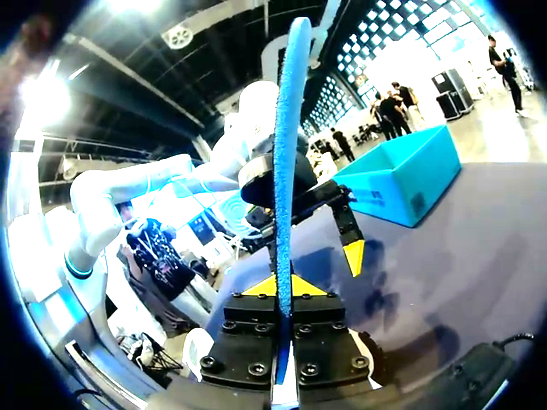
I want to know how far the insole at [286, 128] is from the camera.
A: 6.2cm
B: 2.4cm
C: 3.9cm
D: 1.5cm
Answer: A
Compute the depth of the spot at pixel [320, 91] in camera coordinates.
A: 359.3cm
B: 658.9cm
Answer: B
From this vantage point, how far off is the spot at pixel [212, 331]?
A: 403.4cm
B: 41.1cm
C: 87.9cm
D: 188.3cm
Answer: B
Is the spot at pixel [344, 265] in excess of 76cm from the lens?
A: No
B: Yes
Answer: A
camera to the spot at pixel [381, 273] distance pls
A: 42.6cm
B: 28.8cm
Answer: B
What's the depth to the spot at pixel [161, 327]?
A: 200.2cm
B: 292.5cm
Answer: A
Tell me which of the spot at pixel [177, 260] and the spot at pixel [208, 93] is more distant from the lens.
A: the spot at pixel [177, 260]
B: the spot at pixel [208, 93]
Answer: B
